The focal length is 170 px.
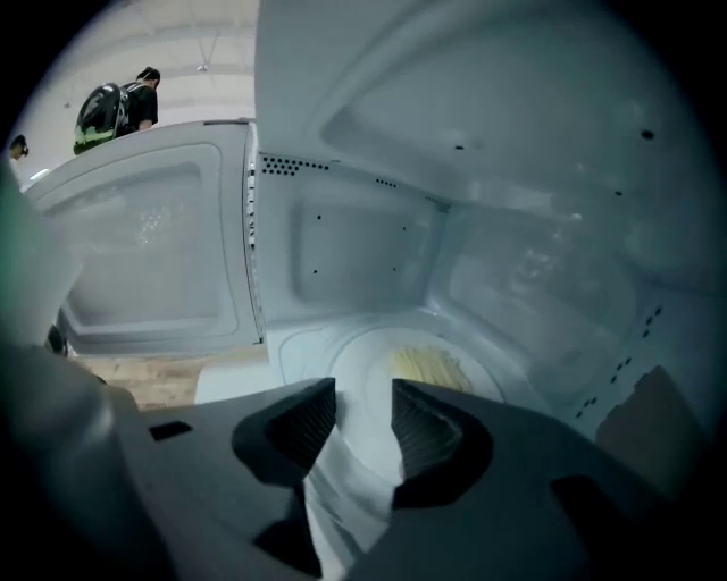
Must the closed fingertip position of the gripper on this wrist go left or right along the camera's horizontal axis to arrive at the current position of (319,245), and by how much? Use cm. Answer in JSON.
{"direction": "left", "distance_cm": 4.2}

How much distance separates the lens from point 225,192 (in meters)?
0.109

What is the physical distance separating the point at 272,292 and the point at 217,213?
92mm

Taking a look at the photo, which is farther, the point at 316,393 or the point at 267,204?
the point at 267,204

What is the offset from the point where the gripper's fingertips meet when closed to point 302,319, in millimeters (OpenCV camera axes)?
(-69, -19, 95)

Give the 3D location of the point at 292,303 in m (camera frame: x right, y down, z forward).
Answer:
(-0.082, 0.013, 0.186)

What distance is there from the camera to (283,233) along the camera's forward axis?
14.9 cm

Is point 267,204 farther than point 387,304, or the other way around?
point 387,304

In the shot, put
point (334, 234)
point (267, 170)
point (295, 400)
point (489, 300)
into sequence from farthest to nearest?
point (489, 300) → point (334, 234) → point (267, 170) → point (295, 400)

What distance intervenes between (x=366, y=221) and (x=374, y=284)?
0.088m

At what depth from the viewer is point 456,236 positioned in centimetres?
26.9

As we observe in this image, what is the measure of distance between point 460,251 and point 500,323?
0.134 meters

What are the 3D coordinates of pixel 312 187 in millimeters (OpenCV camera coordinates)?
(-50, -99, 146)

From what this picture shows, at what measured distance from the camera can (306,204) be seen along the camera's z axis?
15.1 cm

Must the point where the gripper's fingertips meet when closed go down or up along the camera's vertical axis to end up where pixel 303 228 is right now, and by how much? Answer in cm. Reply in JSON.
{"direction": "up", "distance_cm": 11.6}

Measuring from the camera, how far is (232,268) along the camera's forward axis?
142 mm

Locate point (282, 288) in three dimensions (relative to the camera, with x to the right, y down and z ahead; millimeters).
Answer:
(-88, -3, 173)

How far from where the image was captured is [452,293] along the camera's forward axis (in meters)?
0.287

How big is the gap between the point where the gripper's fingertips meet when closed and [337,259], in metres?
0.131

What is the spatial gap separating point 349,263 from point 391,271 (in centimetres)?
7.3

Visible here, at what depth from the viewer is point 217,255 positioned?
0.430 ft

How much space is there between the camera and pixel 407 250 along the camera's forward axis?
0.252 metres

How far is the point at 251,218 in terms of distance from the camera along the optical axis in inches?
5.16

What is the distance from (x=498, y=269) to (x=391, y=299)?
0.566 ft

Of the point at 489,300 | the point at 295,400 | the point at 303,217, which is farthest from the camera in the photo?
the point at 489,300

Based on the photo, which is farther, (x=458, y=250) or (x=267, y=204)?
(x=458, y=250)

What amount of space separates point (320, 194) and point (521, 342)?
1.067ft
